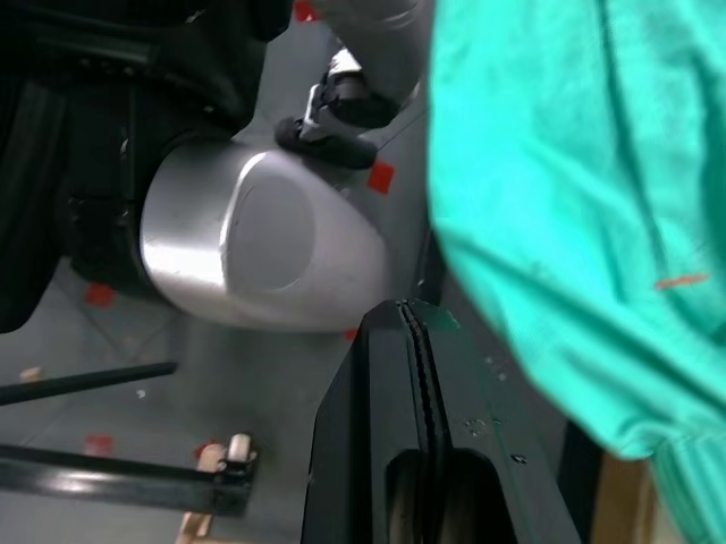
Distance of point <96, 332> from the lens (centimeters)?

approx. 77.6 cm

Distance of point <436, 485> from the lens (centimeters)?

approx. 6.2 cm

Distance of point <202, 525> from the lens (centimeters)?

approx. 72.7 cm

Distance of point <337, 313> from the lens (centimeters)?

approx. 28.8 cm

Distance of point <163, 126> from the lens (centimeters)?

approx. 21.1 cm

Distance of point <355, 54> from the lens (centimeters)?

approx. 38.8 cm

